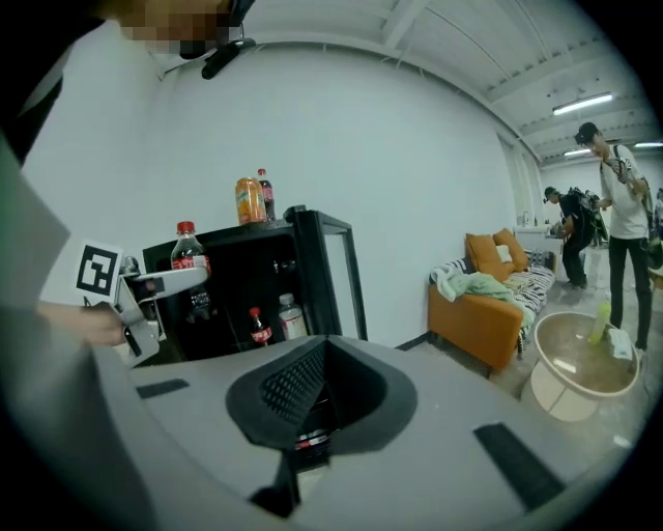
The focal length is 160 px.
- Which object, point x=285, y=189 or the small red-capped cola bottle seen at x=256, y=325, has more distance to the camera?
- point x=285, y=189
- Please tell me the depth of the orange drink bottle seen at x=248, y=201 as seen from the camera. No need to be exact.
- about 313 millimetres
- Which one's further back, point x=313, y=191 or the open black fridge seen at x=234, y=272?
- point x=313, y=191
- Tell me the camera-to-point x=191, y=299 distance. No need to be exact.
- about 190 millimetres
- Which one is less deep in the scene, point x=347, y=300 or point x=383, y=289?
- point x=347, y=300
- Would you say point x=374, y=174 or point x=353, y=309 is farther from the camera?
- point x=374, y=174
